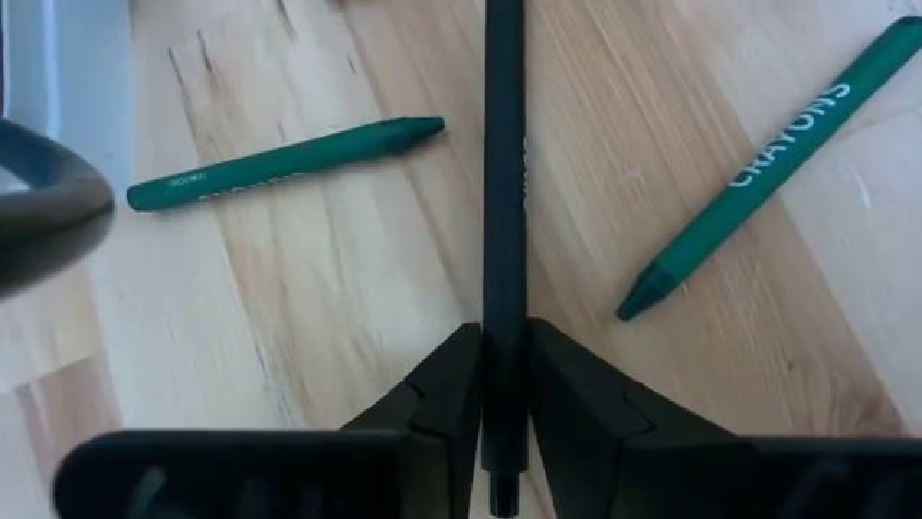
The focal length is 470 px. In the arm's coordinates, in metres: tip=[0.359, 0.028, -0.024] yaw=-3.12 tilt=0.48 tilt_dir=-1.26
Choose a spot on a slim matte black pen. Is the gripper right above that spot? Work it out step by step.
Slim matte black pen: at (503, 216)
Spot straight below the gripper: (507, 345)
Error right in the image ≈ 0.002 m
Error up in the image ≈ 0.026 m
Image right, in the arm's axes = (cos(yaw), sin(yaw)) = (cos(-3.12), sin(-3.12)) = (-1.000, -0.022)
Image up, in the arm's axes = (-sin(yaw), cos(yaw)) = (0.022, -1.000)
Move = error right · image right + error up · image up = 0.002 · (-1.000, -0.022) + 0.026 · (0.022, -1.000) = (-0.001, -0.026) m
Target = tip + move = (0.359, 0.028) + (-0.001, -0.026) = (0.358, 0.002) m
Length of the move = √((-0.001)² + (-0.026)²) = 0.026 m
Lined up (within 0.02 m)? 0.026 ≥ 0.02, so no
